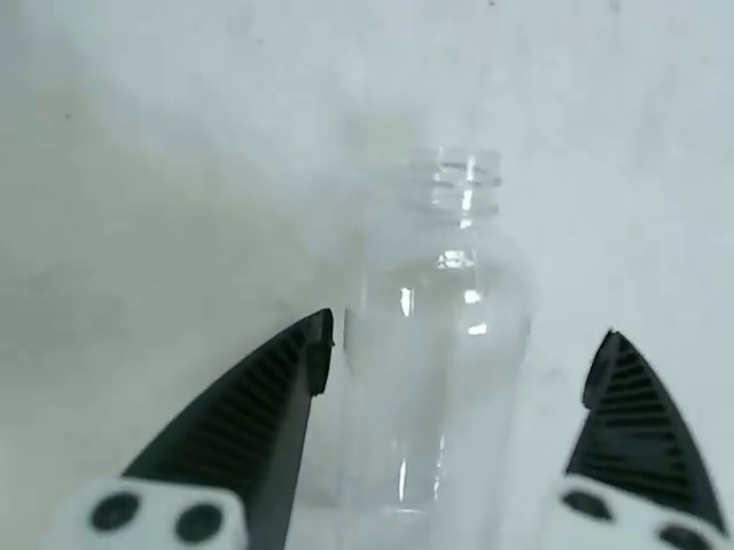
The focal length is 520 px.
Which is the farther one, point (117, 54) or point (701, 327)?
point (701, 327)

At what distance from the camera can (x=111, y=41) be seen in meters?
0.114

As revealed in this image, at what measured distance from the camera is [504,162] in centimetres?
13.6

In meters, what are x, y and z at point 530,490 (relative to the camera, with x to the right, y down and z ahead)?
(0.049, 0.070, 0.167)

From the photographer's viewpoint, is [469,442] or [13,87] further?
[469,442]

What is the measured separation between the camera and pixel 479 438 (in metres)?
0.157

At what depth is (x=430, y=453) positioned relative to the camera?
0.501 feet

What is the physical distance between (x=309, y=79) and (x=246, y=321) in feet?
0.205

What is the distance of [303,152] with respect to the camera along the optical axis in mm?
127

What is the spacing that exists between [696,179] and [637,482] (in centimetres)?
10.3

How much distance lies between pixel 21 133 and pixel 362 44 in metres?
0.080

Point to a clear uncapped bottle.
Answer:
(453, 298)

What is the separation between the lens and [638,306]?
15.5 cm

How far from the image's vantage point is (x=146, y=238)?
12.5 cm

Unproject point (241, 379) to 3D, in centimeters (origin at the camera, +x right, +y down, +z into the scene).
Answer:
(-2.8, 2.2, 10.7)

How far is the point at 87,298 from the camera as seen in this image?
0.416 feet

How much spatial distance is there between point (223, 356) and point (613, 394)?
3.68 inches
